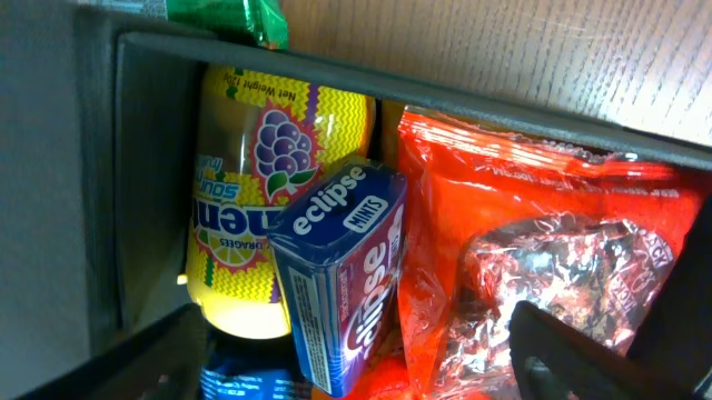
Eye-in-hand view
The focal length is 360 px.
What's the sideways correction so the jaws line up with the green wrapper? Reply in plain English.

Roughly 3.7 cm left for the green wrapper.

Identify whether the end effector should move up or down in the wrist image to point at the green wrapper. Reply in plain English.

Up, toward the green wrapper.

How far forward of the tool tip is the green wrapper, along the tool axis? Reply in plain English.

It's 6.9 cm.

